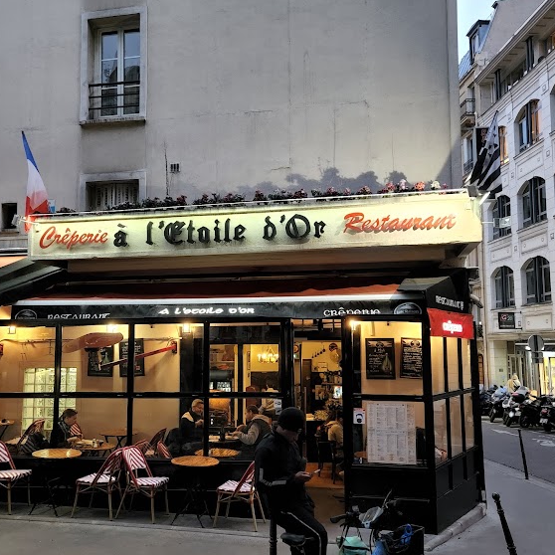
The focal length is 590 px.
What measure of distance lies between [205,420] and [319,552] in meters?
4.27

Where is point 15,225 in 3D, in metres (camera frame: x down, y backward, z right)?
(-0.99, -11.09, -4.96)

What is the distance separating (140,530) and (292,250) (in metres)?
4.44

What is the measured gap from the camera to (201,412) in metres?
8.90

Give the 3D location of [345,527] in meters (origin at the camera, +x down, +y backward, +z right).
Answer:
(2.09, -4.92, 0.57)

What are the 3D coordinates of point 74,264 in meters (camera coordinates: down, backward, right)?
(-0.23, -10.08, -3.49)

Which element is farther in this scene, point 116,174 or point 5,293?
point 116,174

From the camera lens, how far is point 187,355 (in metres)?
9.05

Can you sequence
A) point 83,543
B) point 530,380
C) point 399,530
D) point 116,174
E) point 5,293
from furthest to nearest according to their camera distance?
point 530,380 > point 116,174 > point 5,293 > point 83,543 > point 399,530

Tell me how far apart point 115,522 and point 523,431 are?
17.5m

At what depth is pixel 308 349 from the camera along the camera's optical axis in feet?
49.2

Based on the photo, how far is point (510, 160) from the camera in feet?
106

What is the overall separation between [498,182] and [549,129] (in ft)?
71.3

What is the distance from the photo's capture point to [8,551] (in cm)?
673

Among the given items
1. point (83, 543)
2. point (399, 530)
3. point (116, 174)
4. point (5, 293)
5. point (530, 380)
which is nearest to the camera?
point (399, 530)

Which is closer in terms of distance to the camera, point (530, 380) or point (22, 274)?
point (22, 274)

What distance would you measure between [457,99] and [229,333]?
5335 mm

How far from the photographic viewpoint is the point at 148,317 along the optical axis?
859cm

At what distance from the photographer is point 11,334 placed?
31.6ft

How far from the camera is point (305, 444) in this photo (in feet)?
40.6

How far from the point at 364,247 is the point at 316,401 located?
20.6 ft

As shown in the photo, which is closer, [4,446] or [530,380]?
[4,446]

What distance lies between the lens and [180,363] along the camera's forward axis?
9.05 meters
